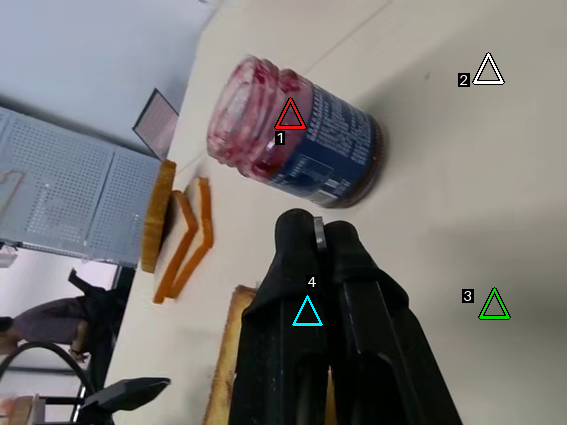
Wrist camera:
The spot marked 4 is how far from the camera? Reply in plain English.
6.2 centimeters, roughly.
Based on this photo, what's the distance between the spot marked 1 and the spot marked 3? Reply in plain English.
I get 10.8 centimeters.
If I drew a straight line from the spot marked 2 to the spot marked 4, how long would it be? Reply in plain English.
14.9 centimeters
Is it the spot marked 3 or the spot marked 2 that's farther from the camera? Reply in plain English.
My answer is the spot marked 2.
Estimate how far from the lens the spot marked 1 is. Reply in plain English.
The depth is 15.3 centimeters.
